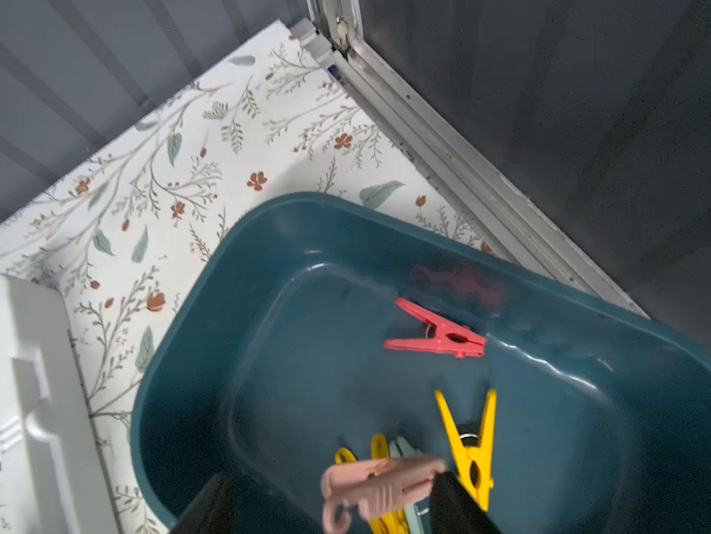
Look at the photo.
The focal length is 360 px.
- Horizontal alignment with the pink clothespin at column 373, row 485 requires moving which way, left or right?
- right
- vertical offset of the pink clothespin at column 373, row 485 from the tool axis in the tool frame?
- down by 4.0 cm
